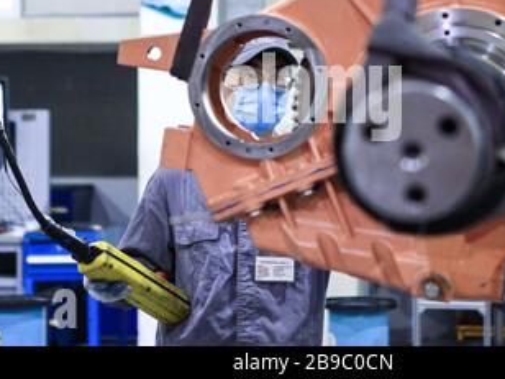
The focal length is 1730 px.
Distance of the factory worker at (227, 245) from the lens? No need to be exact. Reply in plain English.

The camera's distance to the factory worker at (227, 245) comes out to 435 centimetres.

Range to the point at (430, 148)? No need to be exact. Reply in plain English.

The point at (430, 148) sits 226 centimetres from the camera.

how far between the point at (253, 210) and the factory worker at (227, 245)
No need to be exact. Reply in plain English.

The vector from the point at (253, 210) to the factory worker at (227, 245) has a length of 167 centimetres.

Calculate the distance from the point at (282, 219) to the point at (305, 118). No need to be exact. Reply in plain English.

The 3D distance between the point at (282, 219) and the point at (305, 118) comes to 16 centimetres.

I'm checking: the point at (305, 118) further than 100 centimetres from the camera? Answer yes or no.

yes

